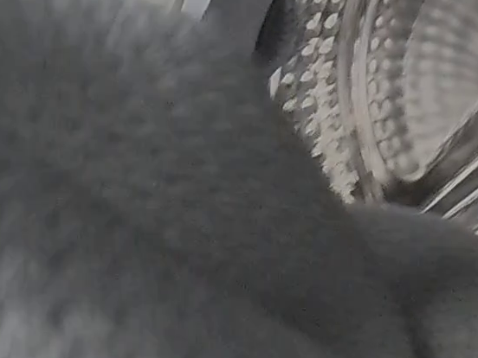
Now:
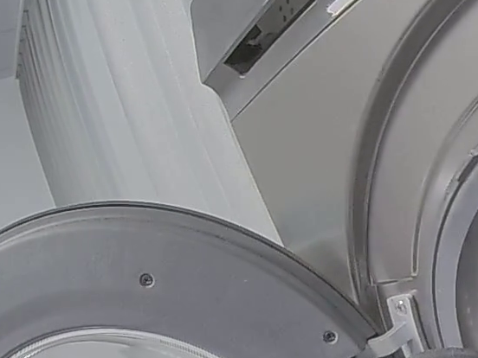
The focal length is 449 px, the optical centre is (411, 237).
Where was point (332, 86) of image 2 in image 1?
out of view
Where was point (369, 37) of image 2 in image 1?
out of view
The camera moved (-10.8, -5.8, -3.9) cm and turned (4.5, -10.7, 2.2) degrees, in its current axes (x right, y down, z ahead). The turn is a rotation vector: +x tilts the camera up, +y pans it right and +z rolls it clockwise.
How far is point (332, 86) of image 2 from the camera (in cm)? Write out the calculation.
Same point in image 1: out of view, so can't triangulate
Depth ~ 28.4 cm
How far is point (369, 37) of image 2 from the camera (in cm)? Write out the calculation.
Same point in image 1: out of view, so can't triangulate
Depth ~ 25.0 cm
